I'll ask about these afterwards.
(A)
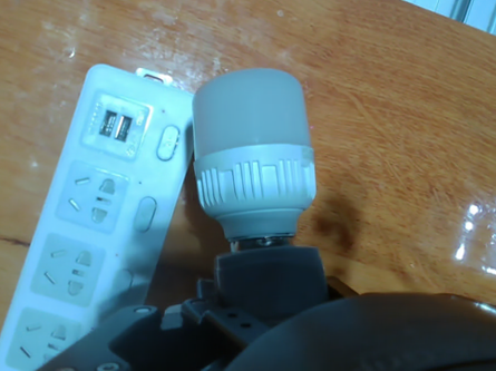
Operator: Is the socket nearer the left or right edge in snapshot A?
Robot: left
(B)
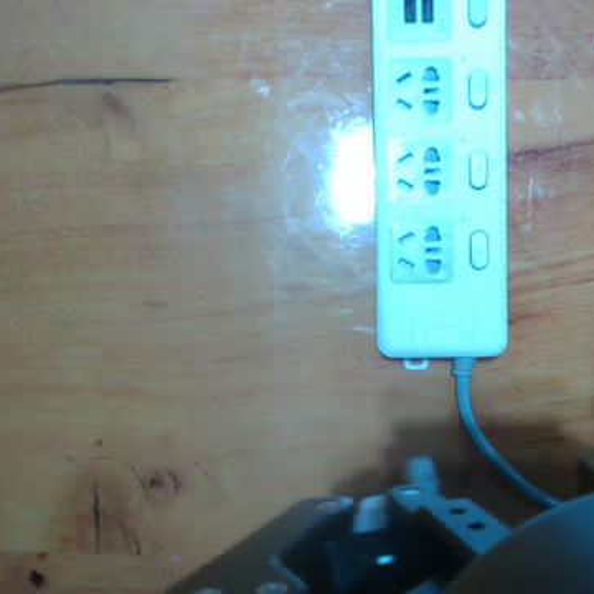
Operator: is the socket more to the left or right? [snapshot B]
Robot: right
